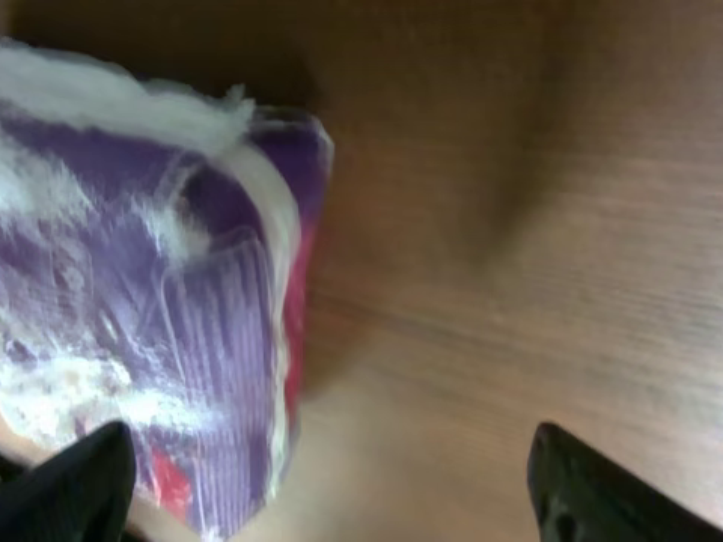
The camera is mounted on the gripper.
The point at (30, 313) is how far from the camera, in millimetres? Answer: Depth: 111 millimetres.
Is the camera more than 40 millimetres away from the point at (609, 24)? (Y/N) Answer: Y
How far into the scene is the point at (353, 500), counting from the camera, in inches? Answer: About 8.3 inches.
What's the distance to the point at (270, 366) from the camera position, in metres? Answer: I'd estimate 0.107 metres.
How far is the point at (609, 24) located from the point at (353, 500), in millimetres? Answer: ~193 millimetres
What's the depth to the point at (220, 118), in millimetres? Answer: 100 millimetres.
